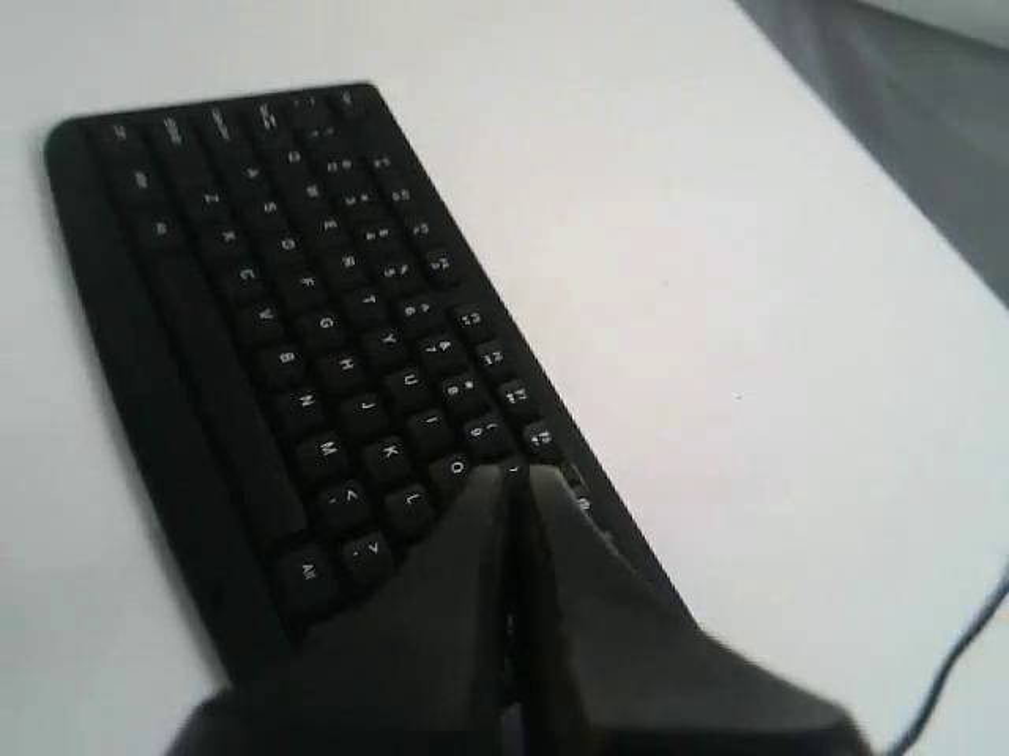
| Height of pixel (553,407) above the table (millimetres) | 21 |
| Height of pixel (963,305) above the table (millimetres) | 0 |
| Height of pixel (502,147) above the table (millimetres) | 0 |
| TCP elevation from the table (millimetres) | 157 |
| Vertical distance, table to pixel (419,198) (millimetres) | 19 |
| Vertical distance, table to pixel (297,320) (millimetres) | 20 |
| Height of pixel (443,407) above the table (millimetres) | 21 |
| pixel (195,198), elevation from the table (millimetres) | 19 |
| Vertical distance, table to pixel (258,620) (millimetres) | 17 |
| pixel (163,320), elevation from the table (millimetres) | 15 |
